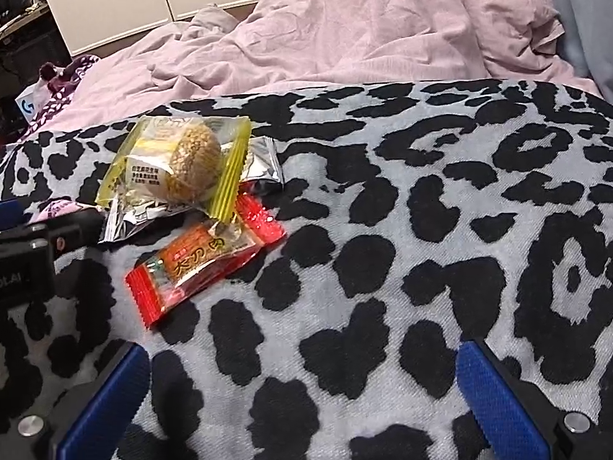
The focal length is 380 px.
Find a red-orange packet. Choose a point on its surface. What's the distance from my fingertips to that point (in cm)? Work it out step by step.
Where the fingertips would meet: at (307, 340), depth ≈ 12.9 cm
Red-orange packet: at (199, 257), depth ≈ 14.8 cm
Forward = object depth − fingertip depth = 14.8 − 12.9 = 1.9 cm
Right of the fingertips ≈ -4.3 cm
Down from the fingertips ≈ -2.7 cm
Total distance = √(forward² + right² + down²) = √(1.9² + (-4.3)² + (-2.7)²) = 5.4 cm
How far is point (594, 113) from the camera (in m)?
0.187
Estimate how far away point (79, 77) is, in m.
1.085
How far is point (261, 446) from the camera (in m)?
0.105
